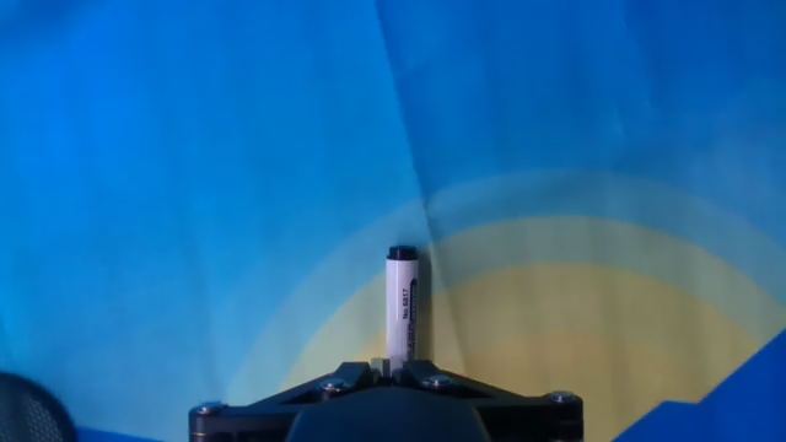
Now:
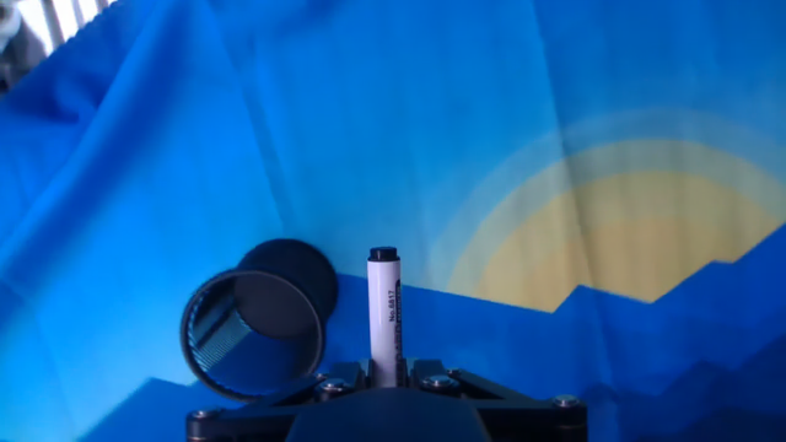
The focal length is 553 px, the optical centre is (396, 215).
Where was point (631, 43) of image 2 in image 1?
[526, 77]
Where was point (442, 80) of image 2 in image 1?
[243, 127]
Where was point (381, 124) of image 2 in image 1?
[149, 193]
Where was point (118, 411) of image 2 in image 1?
out of view
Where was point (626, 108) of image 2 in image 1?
[523, 173]
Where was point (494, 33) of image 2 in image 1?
[320, 59]
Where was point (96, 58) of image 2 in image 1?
out of view
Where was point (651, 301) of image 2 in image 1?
out of view
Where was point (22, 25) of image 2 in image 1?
out of view
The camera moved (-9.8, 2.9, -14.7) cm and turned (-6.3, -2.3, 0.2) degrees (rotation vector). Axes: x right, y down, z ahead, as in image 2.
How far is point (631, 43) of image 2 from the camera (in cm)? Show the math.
Same point in image 1: (526, 77)
Lens distortion: small
With the camera's turn undone = (526, 77) rotated by (6.3, 2.3, -0.2) degrees = (554, 8)
Parallax in x = 554 - 631 = -77 px
Pixels from centre = 554 - 396 = 158 px
Depth = (focal length * move right - pixels from centre * move ahead) / parallax = (553 * (-9.8) - 158 * (-14.7)) / (-77) = (-5419.4 - (-2322.6)) / (-77) = -3096.8 / (-77) = 40.2 cm
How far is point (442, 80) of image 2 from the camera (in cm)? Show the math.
Same point in image 1: (243, 127)
Lens distortion: small
With the camera's turn undone = (243, 127) rotated by (6.3, 2.3, -0.2) degrees = (263, 65)
Parallax in x = 263 - 442 = -179 px
Pixels from centre = 263 - 396 = -133 px
Depth = (focal length * move right - pixels from centre * move ahead) / parallax = (553 * (-9.8) - (-133) * (-14.7)) / (-179) = (-5419.4 - 1955.1) / (-179) = -7374.5 / (-179) = 41.2 cm
